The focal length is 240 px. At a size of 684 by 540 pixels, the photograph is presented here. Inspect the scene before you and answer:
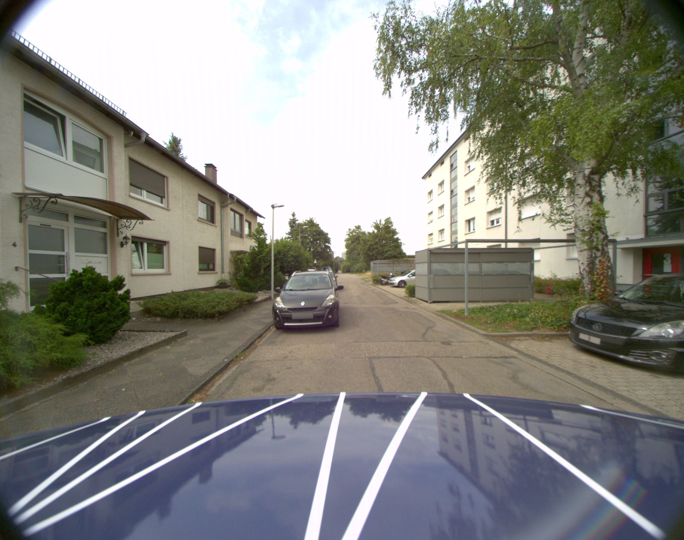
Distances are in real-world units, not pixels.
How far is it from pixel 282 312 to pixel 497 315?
5.88 meters

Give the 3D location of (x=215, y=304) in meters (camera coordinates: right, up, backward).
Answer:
(-3.82, -0.95, -7.16)

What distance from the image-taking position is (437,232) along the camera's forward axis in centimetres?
2920

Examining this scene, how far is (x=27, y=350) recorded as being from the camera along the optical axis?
271 cm

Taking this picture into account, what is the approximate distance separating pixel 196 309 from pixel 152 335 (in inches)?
42.5

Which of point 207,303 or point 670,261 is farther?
point 670,261

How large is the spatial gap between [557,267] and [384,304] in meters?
10.3

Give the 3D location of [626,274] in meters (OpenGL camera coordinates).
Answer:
(11.78, -0.09, -10.00)

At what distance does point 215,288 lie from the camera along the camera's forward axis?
14.2m

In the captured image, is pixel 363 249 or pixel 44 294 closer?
pixel 44 294

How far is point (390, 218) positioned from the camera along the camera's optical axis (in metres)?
31.0

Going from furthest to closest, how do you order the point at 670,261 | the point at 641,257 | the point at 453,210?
the point at 453,210 → the point at 641,257 → the point at 670,261

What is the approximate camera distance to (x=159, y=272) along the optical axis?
1003 cm

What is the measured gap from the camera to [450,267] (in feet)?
32.8

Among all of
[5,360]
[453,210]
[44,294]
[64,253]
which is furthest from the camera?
[453,210]

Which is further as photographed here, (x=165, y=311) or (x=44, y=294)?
(x=165, y=311)

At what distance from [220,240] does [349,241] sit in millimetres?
45739

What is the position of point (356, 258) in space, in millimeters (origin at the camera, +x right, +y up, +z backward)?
(3092, 3208, -55668)

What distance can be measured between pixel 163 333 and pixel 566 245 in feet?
36.6

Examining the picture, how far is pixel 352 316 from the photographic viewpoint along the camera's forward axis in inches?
329

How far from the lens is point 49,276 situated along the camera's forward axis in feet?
18.6

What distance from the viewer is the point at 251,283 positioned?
40.0ft

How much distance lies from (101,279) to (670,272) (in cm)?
1919
